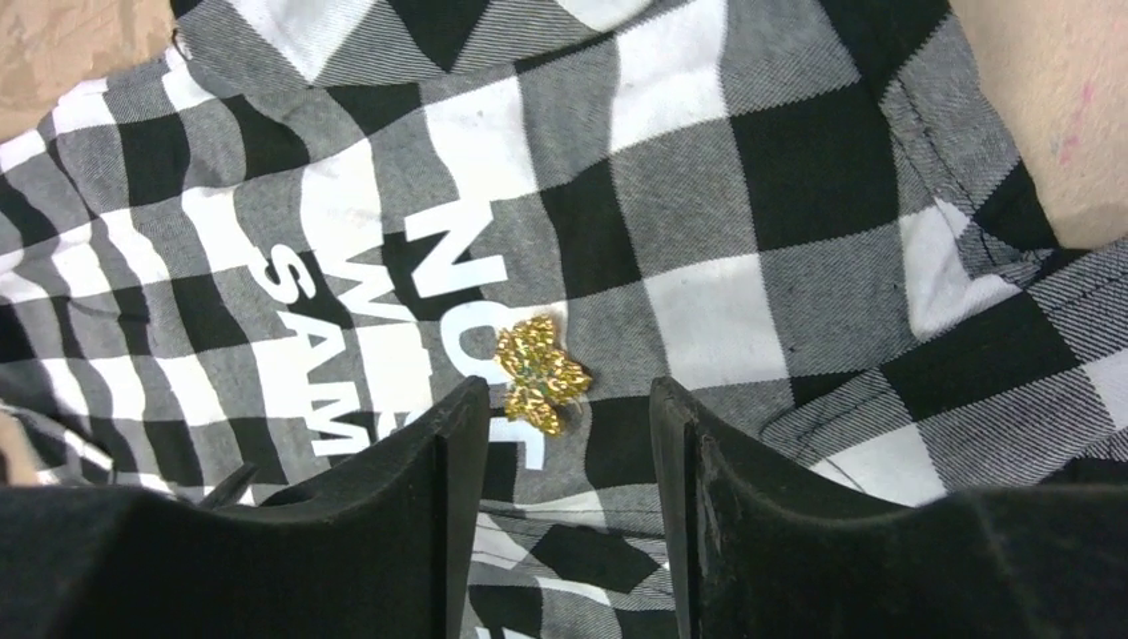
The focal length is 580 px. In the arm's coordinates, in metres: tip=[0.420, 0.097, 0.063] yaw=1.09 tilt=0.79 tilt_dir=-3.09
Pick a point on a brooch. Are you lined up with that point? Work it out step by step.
Brooch: at (542, 374)
Spot straight below the gripper: (636, 344)
Offset right in the image ~ -0.036 m
Offset up in the image ~ -0.015 m
Image right, in the arm's axes = (cos(yaw), sin(yaw)) = (cos(1.09), sin(1.09)) = (0.462, 0.887)
Image up, in the arm's axes = (-sin(yaw), cos(yaw)) = (-0.887, 0.462)
Move = offset right * image right + offset up * image up = -0.036 * (0.462, 0.887) + (-0.015) * (-0.887, 0.462) = (-0.003, -0.039) m
Goal = tip + move = (0.420, 0.097) + (-0.003, -0.039) = (0.417, 0.058) m
Length of the move = sqrt((-0.003)**2 + (-0.039)**2) = 0.039 m
Lined up (within 0.02 m)? 0.039 >= 0.02, so no
